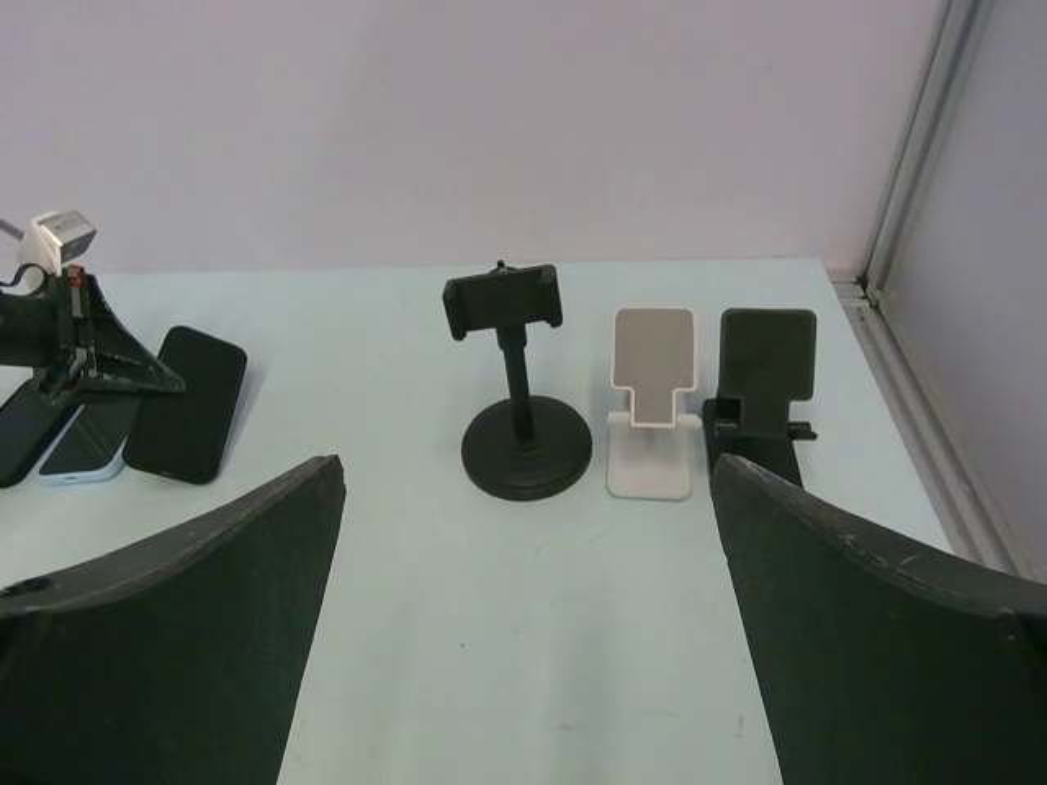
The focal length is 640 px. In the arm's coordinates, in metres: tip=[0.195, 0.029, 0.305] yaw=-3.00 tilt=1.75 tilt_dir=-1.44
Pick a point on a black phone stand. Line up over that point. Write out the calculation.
Black phone stand: at (529, 442)
Spot straight below the gripper: below the picture
Offset right in the picture ≈ -0.029 m
Offset up in the picture ≈ 0.281 m
Picture right, in the arm's axes = (cos(yaw), sin(yaw)) = (cos(-3.00), sin(-3.00)) = (-0.990, -0.141)
Picture up, in the arm's axes = (-sin(yaw), cos(yaw)) = (0.141, -0.990)
Move = offset right × picture right + offset up × picture up = -0.029 × (-0.990, -0.141) + 0.281 × (0.141, -0.990) = (0.068, -0.274) m
Goal = tip + move = (0.195, 0.029) + (0.068, -0.274) = (0.263, -0.245) m
Length of the move = √(0.068² + (-0.274)²) = 0.282 m
Lined up to begin with (within 0.02 m)? 0.282 ≥ 0.02, so no
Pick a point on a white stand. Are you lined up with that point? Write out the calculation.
White stand: at (656, 339)
Spot straight below the gripper: below the picture
Offset right in the picture ≈ 0.078 m
Offset up in the picture ≈ 0.297 m
Picture right, in the arm's axes = (cos(yaw), sin(yaw)) = (cos(-3.00), sin(-3.00)) = (-0.990, -0.141)
Picture up, in the arm's axes = (-sin(yaw), cos(yaw)) = (0.141, -0.990)
Move = offset right × picture right + offset up × picture up = 0.078 × (-0.990, -0.141) + 0.297 × (0.141, -0.990) = (-0.035, -0.305) m
Goal = tip + move = (0.195, 0.029) + (-0.035, -0.305) = (0.160, -0.276) m
Length of the move = √((-0.035)² + (-0.305)²) = 0.307 m
Lined up (within 0.02 m)? 0.307 ≥ 0.02, so no
